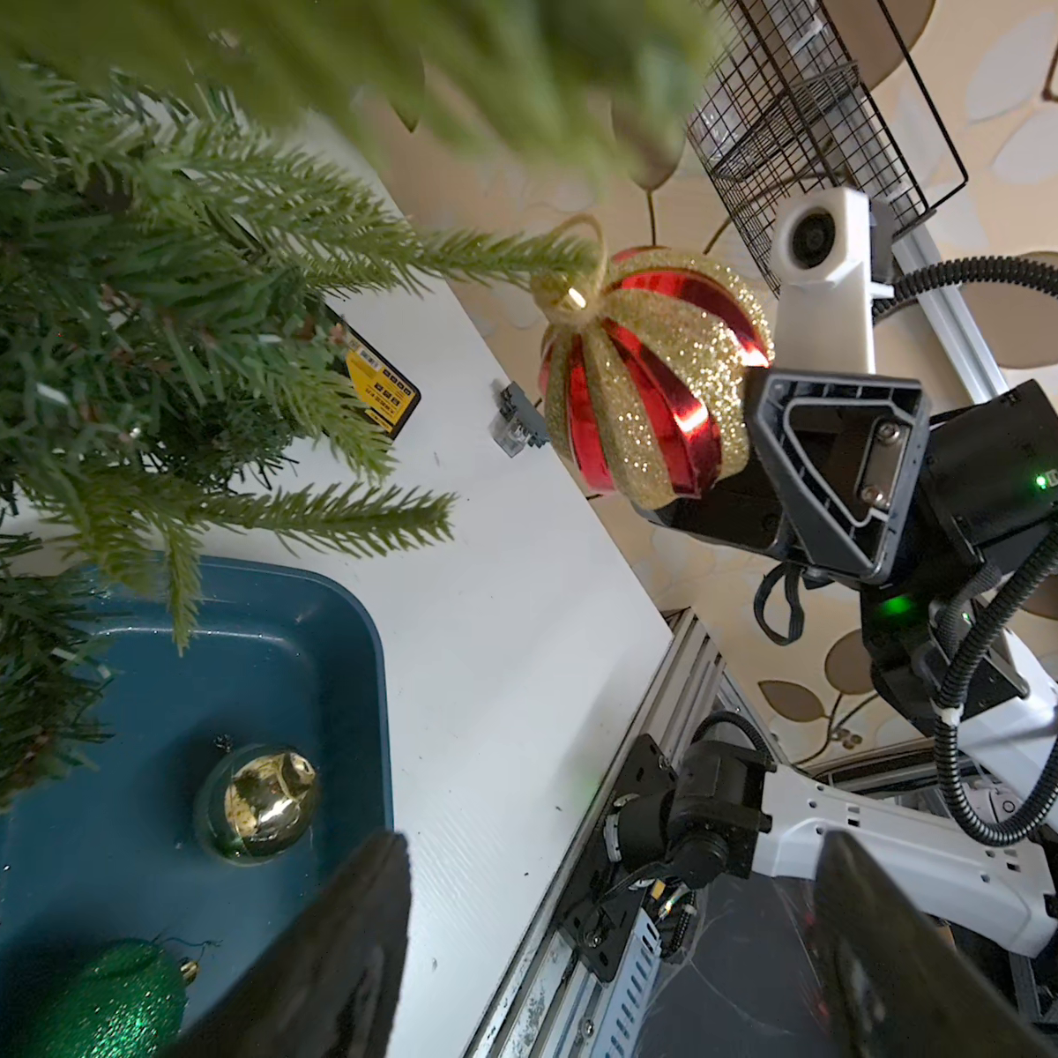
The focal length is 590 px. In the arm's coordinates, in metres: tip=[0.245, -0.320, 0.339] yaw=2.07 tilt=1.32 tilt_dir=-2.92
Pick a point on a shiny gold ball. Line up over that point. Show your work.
Shiny gold ball: pixel (255, 806)
Spot straight below the gripper: (111, 998)
Gap right in the picture ~ 0.029 m
Gap up in the picture ~ 0.076 m
Picture right, in the arm's axes = (cos(yaw), sin(yaw)) = (cos(2.07), sin(2.07)) = (-0.479, 0.878)
Picture up, in the arm's axes = (-sin(yaw), cos(yaw)) = (-0.878, -0.479)
Move = gap right * picture right + gap up * picture up = 0.029 * (-0.479, 0.878) + 0.076 * (-0.878, -0.479) = (-0.081, -0.011) m
Target = tip + move = (0.245, -0.320) + (-0.081, -0.011) = (0.164, -0.331) m
Length of the move = sqrt((-0.081)**2 + (-0.011)**2) = 0.082 m
Lined up before the move (within 0.02 m)? 0.082 >= 0.02, so no
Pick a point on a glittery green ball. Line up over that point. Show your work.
Glittery green ball: pixel (114, 1016)
Spot straight below the gripper: (111, 998)
Gap right in the picture ~ 0.004 m
Gap up in the picture ~ -0.006 m
Picture right, in the arm's axes = (cos(yaw), sin(yaw)) = (cos(2.07), sin(2.07)) = (-0.479, 0.878)
Picture up, in the arm's axes = (-sin(yaw), cos(yaw)) = (-0.878, -0.479)
Move = gap right * picture right + gap up * picture up = 0.004 * (-0.479, 0.878) + (-0.006) * (-0.878, -0.479) = (0.003, 0.006) m
Target = tip + move = (0.245, -0.320) + (0.003, 0.006) = (0.248, -0.314) m
Length of the move = sqrt(0.003**2 + 0.006**2) = 0.007 m
Lined up before the move (within 0.02 m)? 0.007 < 0.02, so yes
